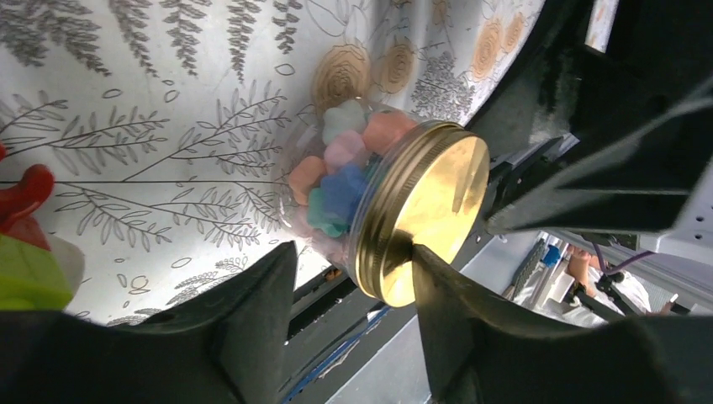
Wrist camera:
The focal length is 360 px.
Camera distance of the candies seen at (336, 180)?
about 14.3 centimeters
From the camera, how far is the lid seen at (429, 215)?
about 14.3 centimeters
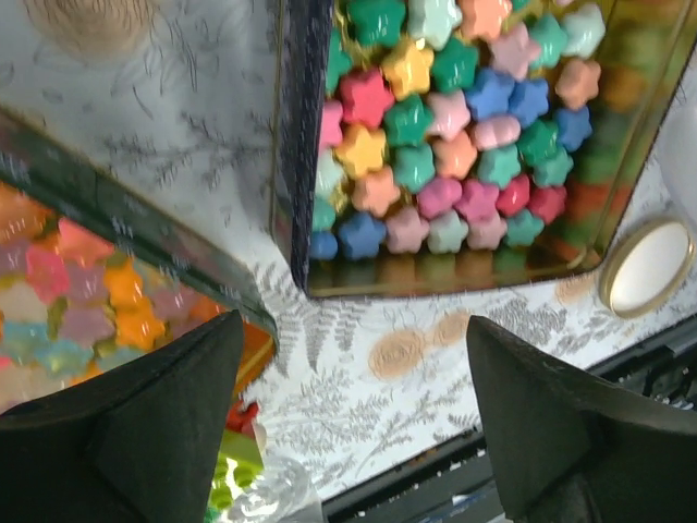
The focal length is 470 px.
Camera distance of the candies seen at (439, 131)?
about 21.8 centimeters
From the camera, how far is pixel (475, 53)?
about 20.7 centimeters
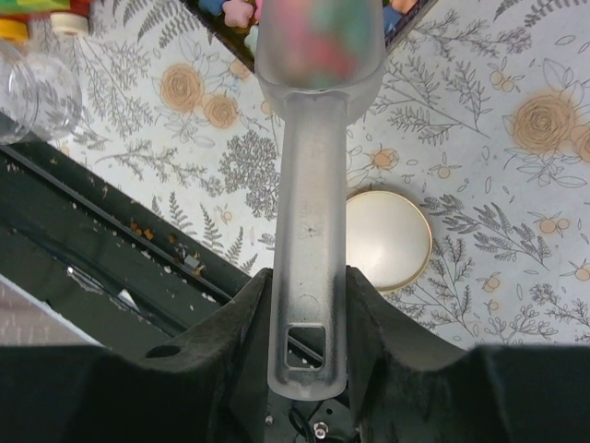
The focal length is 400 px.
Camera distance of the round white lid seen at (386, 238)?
about 32.6 centimeters
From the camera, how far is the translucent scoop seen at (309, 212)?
about 13.8 centimeters
